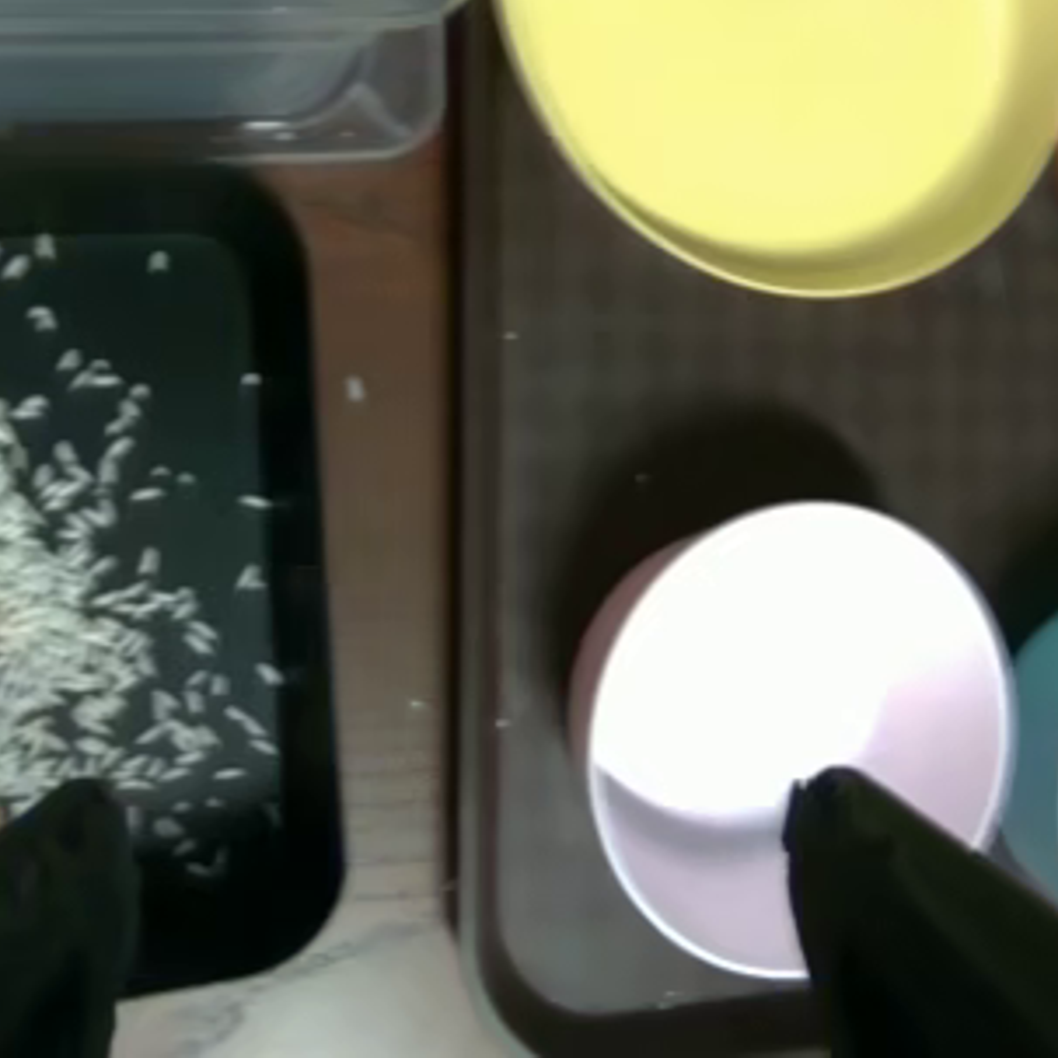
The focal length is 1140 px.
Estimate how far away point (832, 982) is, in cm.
8.1
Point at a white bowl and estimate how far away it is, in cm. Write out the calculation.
Pixel: (794, 654)
Opposite edges: (606, 852), (972, 590)
Apparent size = sqrt((972 - 606)**2 + (852 - 590)**2) = 450 px
Actual size ~ 11.8 cm
Distance = focal length * actual size / apparent size = 1140 * 11.8 / 450 = 29.9 cm
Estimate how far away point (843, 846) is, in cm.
8.0
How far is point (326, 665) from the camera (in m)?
0.290
